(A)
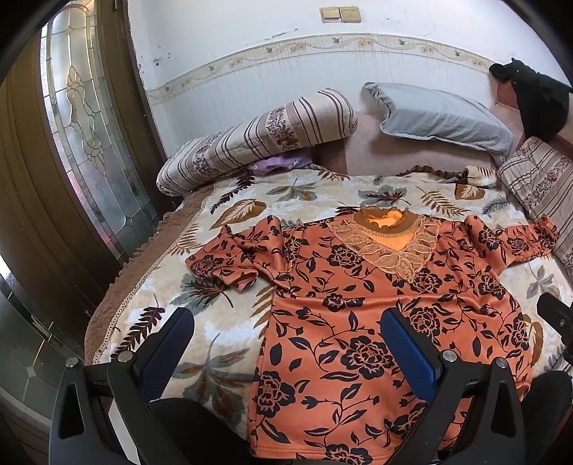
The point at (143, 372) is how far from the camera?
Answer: Around 2.3 inches.
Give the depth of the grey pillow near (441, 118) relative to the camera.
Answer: Around 18.7 inches.
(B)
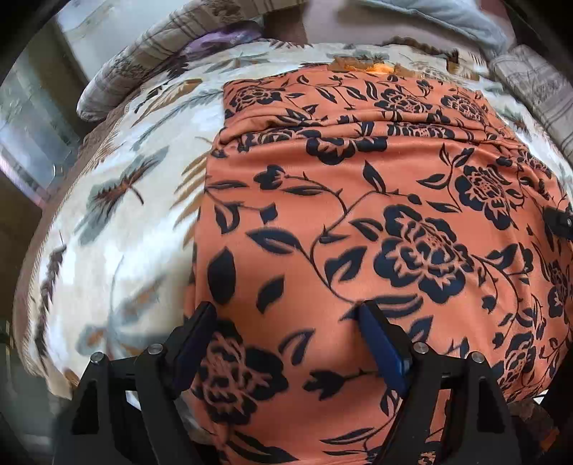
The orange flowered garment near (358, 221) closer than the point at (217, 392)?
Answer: No.
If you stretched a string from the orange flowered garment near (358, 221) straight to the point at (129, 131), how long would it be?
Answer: Around 17.3 inches.
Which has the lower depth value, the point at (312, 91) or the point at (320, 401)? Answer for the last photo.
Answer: The point at (320, 401).
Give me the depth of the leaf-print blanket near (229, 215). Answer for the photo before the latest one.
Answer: Around 24.4 inches.
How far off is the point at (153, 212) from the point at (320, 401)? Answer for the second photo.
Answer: Around 7.6 inches.
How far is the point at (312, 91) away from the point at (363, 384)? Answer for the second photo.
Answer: Around 10.8 inches.
